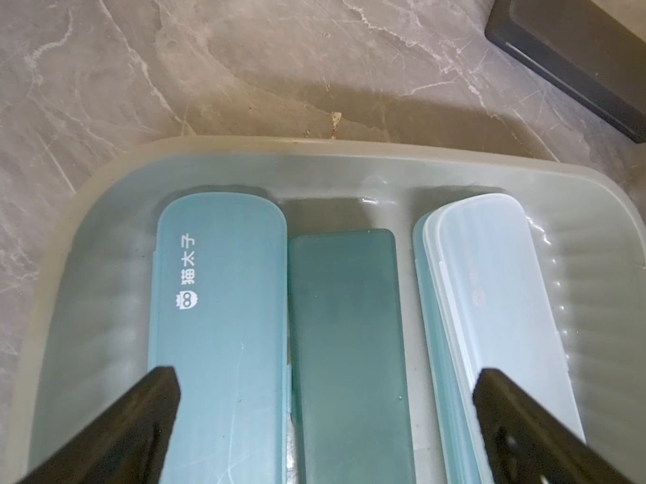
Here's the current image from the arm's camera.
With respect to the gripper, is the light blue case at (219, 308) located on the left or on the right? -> left
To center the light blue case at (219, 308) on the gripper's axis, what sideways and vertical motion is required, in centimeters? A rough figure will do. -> 6 to the left, 4 down
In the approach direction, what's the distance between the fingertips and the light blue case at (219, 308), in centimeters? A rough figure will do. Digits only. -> 7
